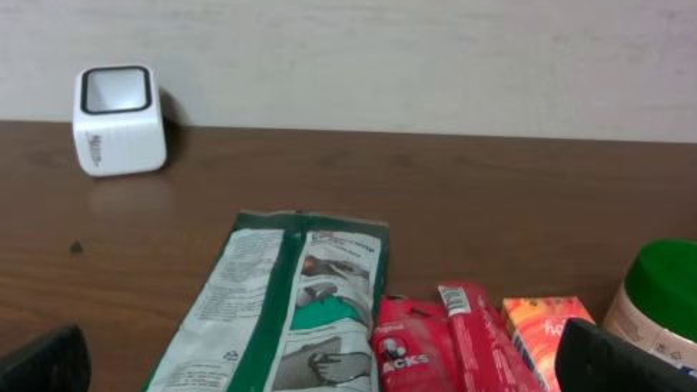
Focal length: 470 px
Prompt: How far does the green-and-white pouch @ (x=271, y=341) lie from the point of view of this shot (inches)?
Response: 10.5 in.

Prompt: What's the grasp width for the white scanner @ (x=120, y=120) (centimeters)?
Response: That'd be about 8.9 cm.

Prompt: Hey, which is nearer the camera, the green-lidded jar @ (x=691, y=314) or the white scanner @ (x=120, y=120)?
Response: The green-lidded jar.

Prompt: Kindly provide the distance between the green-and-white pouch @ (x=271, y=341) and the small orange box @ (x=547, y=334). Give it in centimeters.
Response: I get 17.1 cm.

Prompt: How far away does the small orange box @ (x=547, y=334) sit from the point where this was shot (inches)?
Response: It's roughly 11.3 in from the lens.

